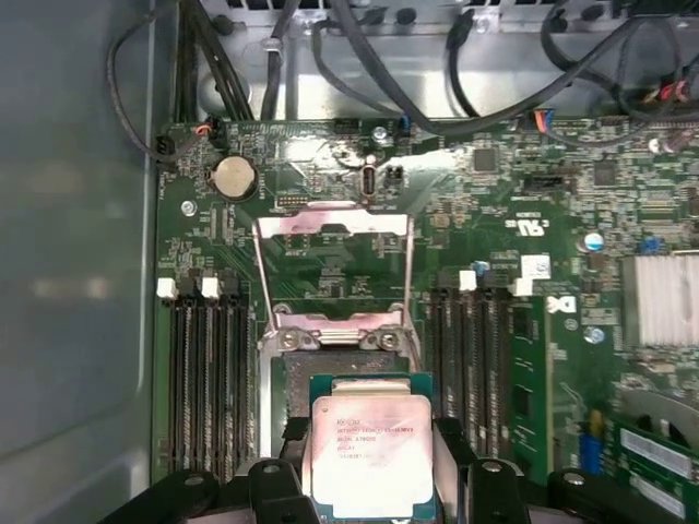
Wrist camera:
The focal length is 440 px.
Euclidean the green motherboard at (490, 219)–the surface at (392, 330): 7.2 cm
the green motherboard at (490, 219) depth (from camera): 21.0 cm
sensor-to-surface at (666, 309) distance: 19.6 cm
the cpu at (366, 453) depth (from camera): 15.0 cm
